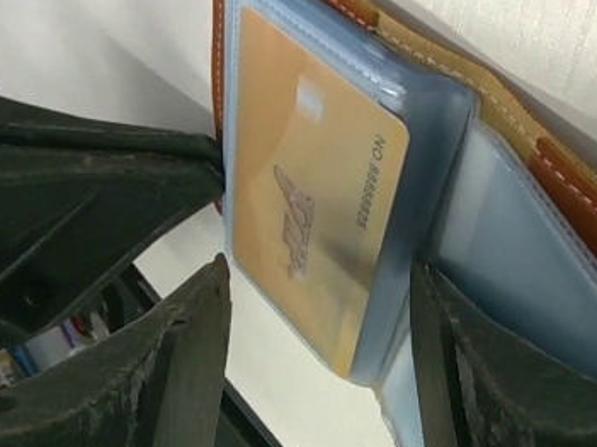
Q1. Give me the range from the camera to pixel 189,282. Measure in centimeters. Leave out the unit.
A1. 13.4

Q2. Next, the distance between pixel 412,155 and pixel 245,157. Measure in centimeters. Leave out the unit.
A2. 6.3

Q3. Compute the depth of pixel 412,155 in camera coordinates. Measure in centimeters. Leave out the unit.
A3. 12.4

Q4. Distance of pixel 85,4 from the lens (centimeters)? Leave out the unit.
A4. 27.0

Q5. How far back from the lens is pixel 245,157 (centimeters)? Leave out the unit.
A5. 17.6

Q6. which is deeper pixel 519,371 or pixel 170,150
A6. pixel 170,150

Q7. I'm checking: pixel 189,114 further than 60 cm from the camera? Return a boolean.
A7. False

